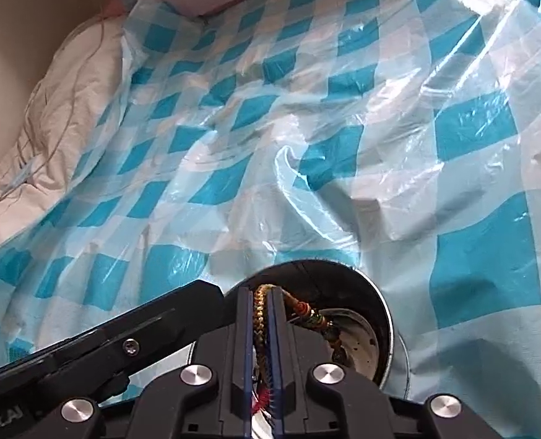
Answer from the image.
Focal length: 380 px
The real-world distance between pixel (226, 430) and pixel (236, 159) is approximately 313 millimetres.
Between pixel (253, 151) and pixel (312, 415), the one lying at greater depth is pixel (253, 151).
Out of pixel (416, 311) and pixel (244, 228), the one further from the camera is pixel (244, 228).
